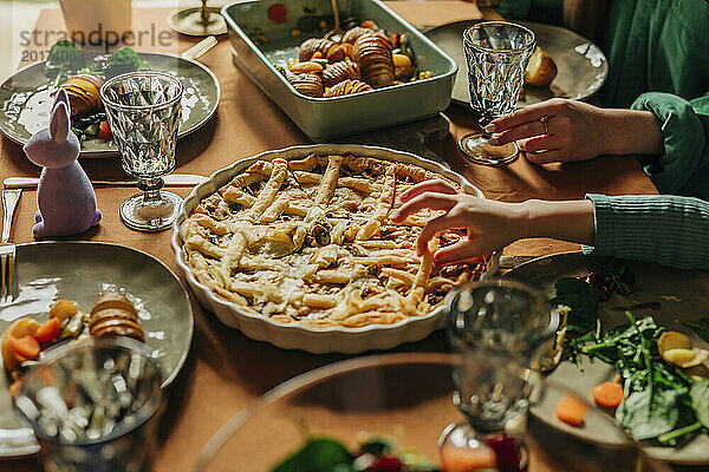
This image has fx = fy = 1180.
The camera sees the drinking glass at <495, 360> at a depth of 77.1 cm.
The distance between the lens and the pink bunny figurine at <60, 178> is 108.6 cm.
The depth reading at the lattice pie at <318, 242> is 108.5 cm.
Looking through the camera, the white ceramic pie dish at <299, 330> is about 96.2 cm away.
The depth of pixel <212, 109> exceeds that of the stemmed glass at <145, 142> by 20.4 cm.
